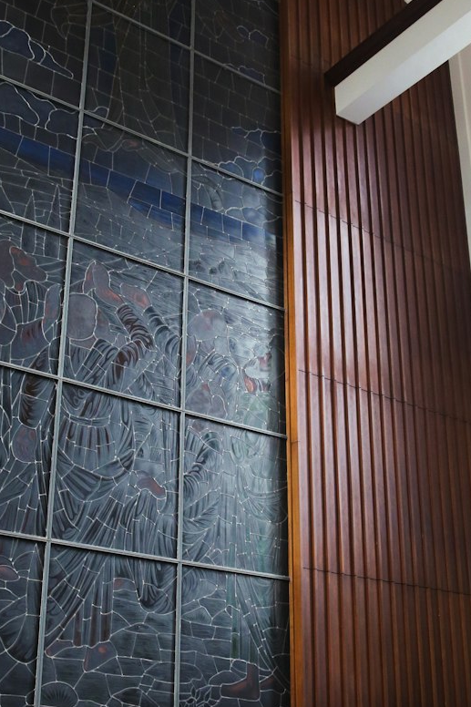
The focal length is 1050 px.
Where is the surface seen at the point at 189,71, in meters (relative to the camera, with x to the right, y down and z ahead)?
(-0.31, -1.89, 7.08)

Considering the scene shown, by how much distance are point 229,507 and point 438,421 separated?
215cm

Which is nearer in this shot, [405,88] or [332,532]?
[332,532]

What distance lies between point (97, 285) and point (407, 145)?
11.6 feet

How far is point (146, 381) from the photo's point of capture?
6.11 meters

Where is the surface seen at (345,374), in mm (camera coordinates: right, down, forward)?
(754, 148, 7143)

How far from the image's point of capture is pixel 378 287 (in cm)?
769

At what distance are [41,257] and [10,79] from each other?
1.10 m

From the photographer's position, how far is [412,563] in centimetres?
698

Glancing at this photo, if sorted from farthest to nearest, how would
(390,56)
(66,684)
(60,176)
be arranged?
(390,56), (60,176), (66,684)

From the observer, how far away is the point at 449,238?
8.52 m

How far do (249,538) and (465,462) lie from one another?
7.22ft

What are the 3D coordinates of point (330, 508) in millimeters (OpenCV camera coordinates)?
(603, 989, 6625)

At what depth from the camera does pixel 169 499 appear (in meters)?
5.97

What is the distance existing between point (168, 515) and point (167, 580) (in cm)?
37

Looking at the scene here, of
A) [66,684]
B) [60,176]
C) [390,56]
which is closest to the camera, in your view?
[66,684]

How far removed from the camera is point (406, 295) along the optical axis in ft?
25.9

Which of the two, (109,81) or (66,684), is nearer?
(66,684)

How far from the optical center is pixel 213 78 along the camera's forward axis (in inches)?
285

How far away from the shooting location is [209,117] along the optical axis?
279 inches

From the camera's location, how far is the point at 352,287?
748cm

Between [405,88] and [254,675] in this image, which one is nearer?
[254,675]

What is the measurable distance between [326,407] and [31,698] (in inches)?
109
